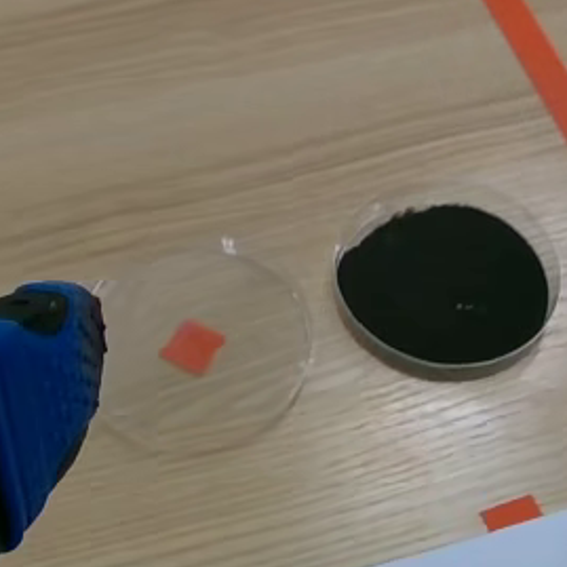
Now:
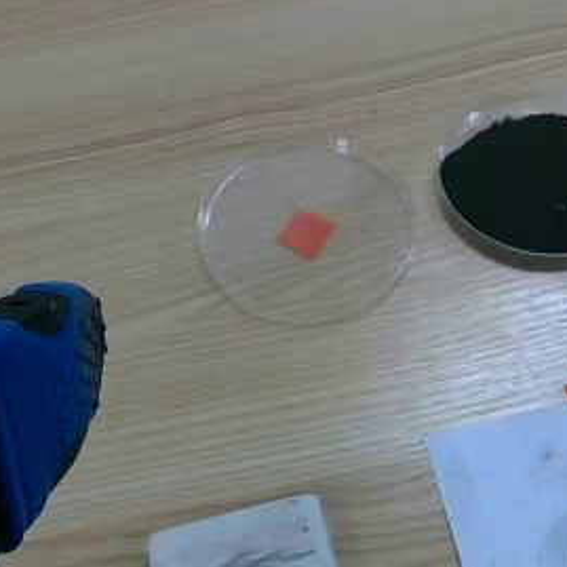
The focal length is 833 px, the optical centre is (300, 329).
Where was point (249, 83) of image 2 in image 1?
[130, 177]
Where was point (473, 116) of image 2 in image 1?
[371, 209]
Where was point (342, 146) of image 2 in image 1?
[230, 246]
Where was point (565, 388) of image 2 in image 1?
[481, 515]
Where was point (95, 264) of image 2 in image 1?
out of view
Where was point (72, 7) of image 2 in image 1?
out of view
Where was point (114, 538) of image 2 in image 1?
out of view
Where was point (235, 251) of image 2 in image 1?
[114, 371]
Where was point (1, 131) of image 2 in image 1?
out of view
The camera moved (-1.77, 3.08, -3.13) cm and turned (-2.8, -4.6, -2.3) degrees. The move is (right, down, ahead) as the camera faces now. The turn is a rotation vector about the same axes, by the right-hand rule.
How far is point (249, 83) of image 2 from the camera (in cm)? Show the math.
In image 1: (130, 177)
Lens distortion: small
With the camera's turn undone = (130, 177) rotated by (2.8, 4.6, 2.3) degrees = (204, 131)
Shift in y = 131 - 83 = 48 px
Pixels from centre = 131 - 329 = -198 px
Depth = (focal length * move down - pixels from centre * move ahead) / shift = (833 * 3.08 - (-198) * (-3.13)) / 48 = (2565.64 - 619.74) / 48 = 1945.9 / 48 = 40.5 cm
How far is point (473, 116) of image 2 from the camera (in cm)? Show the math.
In image 1: (371, 209)
Lens distortion: small
With the camera's turn undone = (371, 209) rotated by (2.8, 4.6, 2.3) degrees = (446, 170)
Shift in y = 170 - 116 = 54 px
Pixels from centre = 170 - 329 = -159 px
Depth = (focal length * move down - pixels from centre * move ahead) / shift = (833 * 3.08 - (-159) * (-3.13)) / 54 = (2565.64 - 497.67) / 54 = 2067.97 / 54 = 38.3 cm
